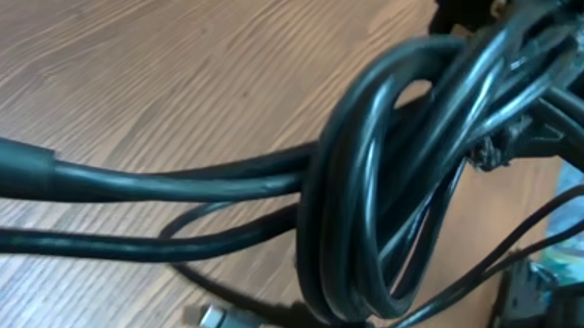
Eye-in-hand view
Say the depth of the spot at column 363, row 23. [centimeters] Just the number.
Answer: 76.0
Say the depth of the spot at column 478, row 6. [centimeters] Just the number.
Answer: 18.1
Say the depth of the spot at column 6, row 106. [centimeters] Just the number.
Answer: 47.2
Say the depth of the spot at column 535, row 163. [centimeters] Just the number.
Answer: 81.0
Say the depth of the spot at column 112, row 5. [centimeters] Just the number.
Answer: 57.1
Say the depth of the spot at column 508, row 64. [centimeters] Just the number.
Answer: 9.9
